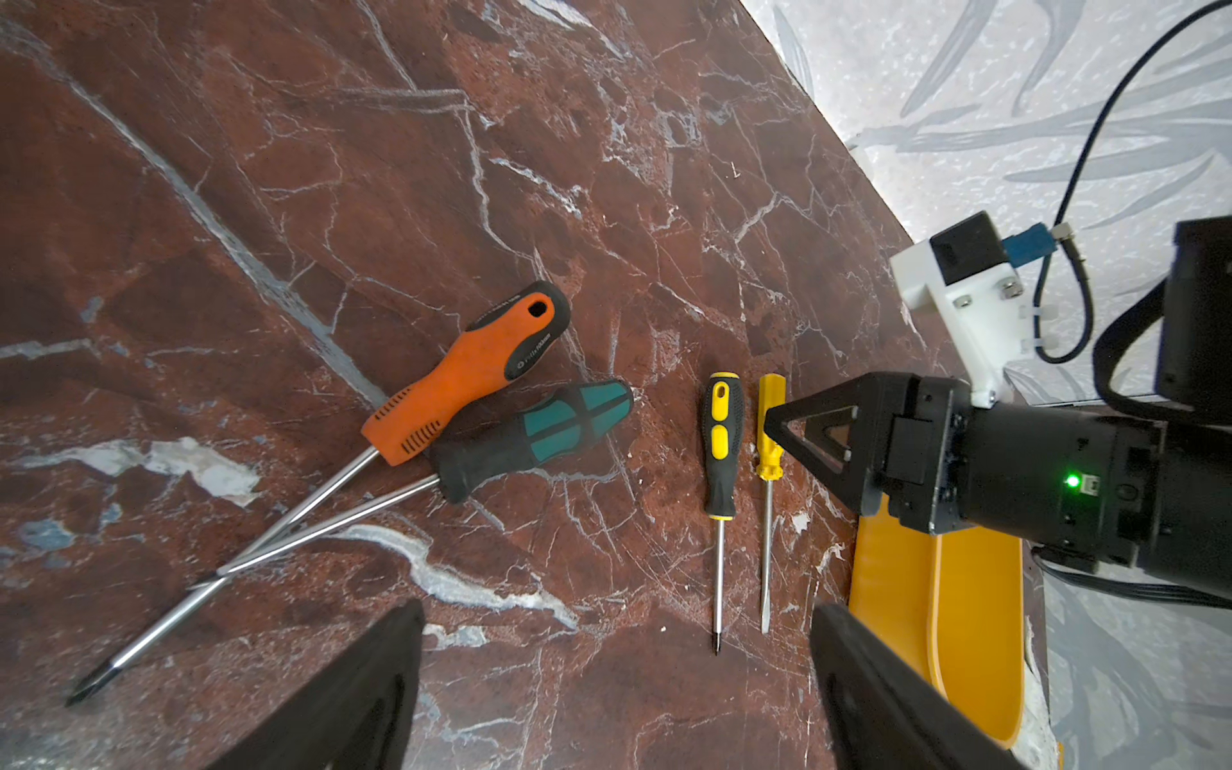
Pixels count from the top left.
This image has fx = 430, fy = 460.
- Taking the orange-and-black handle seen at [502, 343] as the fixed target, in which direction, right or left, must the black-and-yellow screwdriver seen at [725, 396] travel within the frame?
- Left
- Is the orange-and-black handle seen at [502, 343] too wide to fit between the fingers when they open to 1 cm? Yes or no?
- Yes
